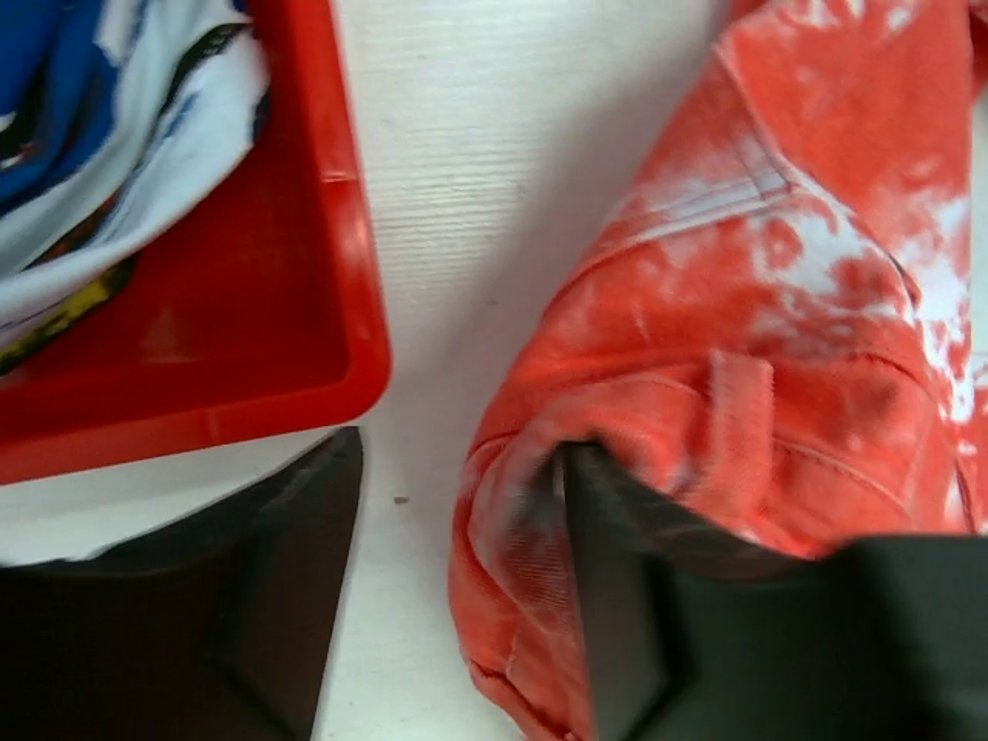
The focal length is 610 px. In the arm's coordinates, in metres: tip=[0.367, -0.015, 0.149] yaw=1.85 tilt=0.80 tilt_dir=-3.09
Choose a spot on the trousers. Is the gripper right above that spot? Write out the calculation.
Trousers: pixel (772, 278)
Where the gripper would land: (408, 381)
Gap right in the image ≈ 0.104 m
Gap up in the image ≈ 0.042 m
Image right, in the arm's axes = (cos(yaw), sin(yaw)) = (cos(1.85), sin(1.85)) = (-0.276, 0.961)
Image up, in the arm's axes = (-sin(yaw), cos(yaw)) = (-0.961, -0.276)
Move = gap right × image right + gap up × image up = 0.104 × (-0.276, 0.961) + 0.042 × (-0.961, -0.276) = (-0.069, 0.088) m
Goal = tip + move = (0.367, -0.015) + (-0.069, 0.088) = (0.298, 0.073) m
Distance to move = √((-0.069)² + 0.088²) = 0.112 m
Lined up (within 0.02 m)? 0.112 ≥ 0.02, so no
